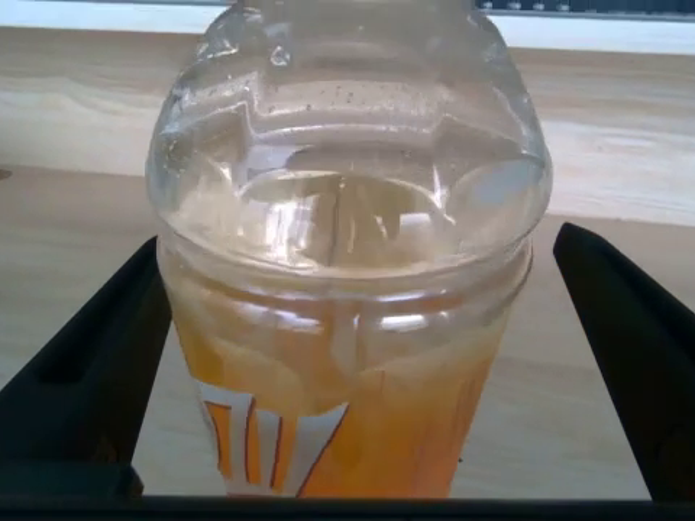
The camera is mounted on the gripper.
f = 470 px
the point at (109,193) distance to camera (metres) = 0.480
distance from camera to the point at (637,41) (metres) = 0.316
viewer distance to the point at (133,138) (metres) = 0.525
the point at (643,201) depth estimate (metres) = 0.456
closer to viewer the point at (175,57) vs the point at (510,405) = point at (510,405)
depth to the point at (191,424) (metres) = 0.236
range the point at (643,201) to the point at (510,405) (metres) = 0.309
